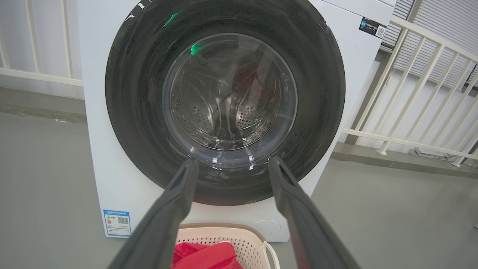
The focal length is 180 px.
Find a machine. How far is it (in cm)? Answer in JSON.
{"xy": [223, 79], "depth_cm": 37.4}
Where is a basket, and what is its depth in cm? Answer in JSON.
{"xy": [204, 234], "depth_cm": 44.3}
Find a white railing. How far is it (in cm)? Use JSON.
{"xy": [390, 138], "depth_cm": 93.7}
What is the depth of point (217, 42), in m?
0.331
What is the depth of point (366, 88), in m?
0.923
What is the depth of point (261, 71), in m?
0.370
